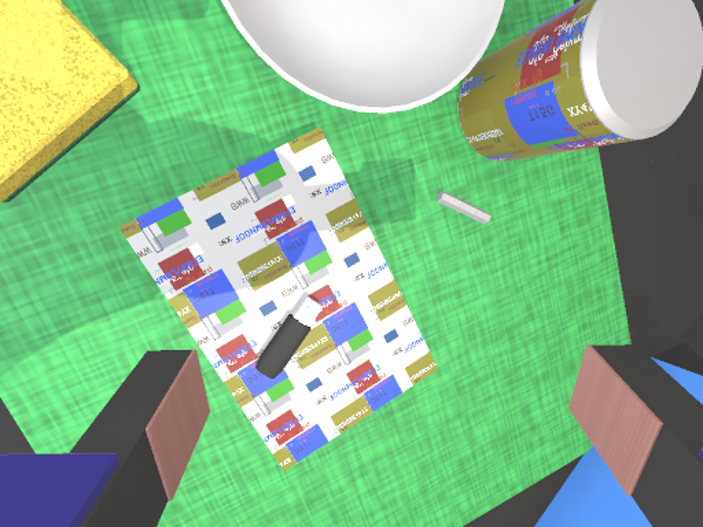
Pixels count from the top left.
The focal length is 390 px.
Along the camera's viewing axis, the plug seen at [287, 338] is 232 mm out.
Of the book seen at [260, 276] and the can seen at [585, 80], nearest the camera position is the can.
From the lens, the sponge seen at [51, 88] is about 184 mm away.
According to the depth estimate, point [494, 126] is 242 mm from the camera.
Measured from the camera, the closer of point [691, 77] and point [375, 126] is point [691, 77].
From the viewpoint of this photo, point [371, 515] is 303 mm away.
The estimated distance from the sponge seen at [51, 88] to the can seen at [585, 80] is 248 mm.
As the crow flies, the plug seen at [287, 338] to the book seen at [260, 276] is 41 mm.
